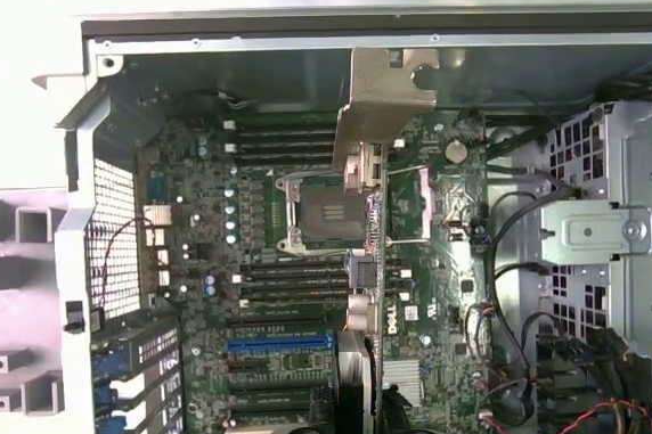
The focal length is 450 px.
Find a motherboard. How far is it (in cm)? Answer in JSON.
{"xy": [262, 237], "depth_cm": 40.4}
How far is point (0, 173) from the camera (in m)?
0.418
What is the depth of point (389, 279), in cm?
40.7
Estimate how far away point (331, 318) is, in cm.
40.8
